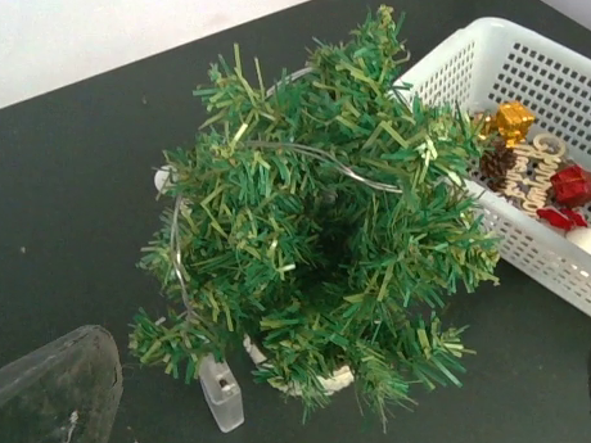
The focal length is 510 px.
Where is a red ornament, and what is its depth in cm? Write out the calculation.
Pixel: (574, 186)
Edges: (568, 167), (578, 206)
Size in pixels = sqrt((578 - 568)^2 + (206 - 167)^2) = 40 px
True size ≈ 4.4 cm
Distance = focal length * true size / size in pixels = 510 * 4.4 / 40 = 56.1 cm
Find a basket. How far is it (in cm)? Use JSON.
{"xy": [495, 62], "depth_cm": 59.4}
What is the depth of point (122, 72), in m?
0.60
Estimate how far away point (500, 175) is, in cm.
54.7
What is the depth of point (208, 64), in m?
0.63
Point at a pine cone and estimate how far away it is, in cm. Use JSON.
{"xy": [497, 161], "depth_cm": 55.5}
